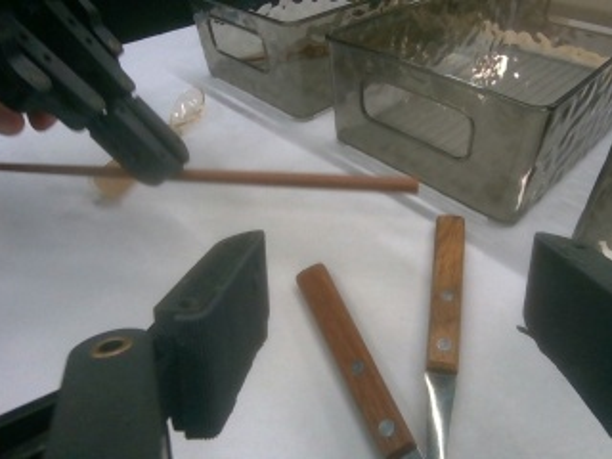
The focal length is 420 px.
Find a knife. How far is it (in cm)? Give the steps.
Pixel: (383, 417)
Opposite edges: (342, 374), (371, 359)
Apparent span = sqrt((371 - 342)^2 + (374 - 359)^2) = 33 px
Real span: about 1.3 cm
Distance = focal length * real span / apparent span = 420 * 1.3 / 33 = 16.5 cm
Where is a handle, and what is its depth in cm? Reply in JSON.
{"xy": [448, 257], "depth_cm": 21.3}
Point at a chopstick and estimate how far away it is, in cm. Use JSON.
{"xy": [394, 184], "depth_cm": 23.2}
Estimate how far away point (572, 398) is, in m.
0.170
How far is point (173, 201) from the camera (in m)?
0.270
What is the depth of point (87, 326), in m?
0.202
